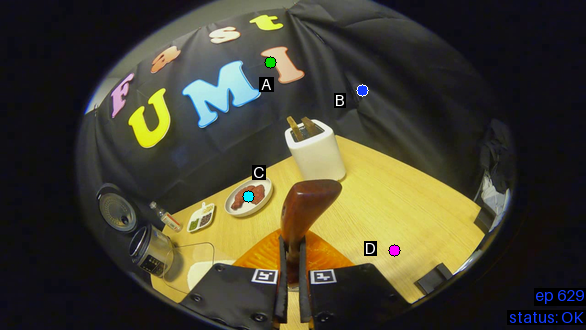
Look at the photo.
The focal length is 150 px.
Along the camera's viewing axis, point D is 17.1 centimetres out.
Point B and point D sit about 87.2 centimetres from each other.
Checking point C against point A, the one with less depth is point C.
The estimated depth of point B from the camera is 67.9 centimetres.
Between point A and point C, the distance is 81.6 centimetres.
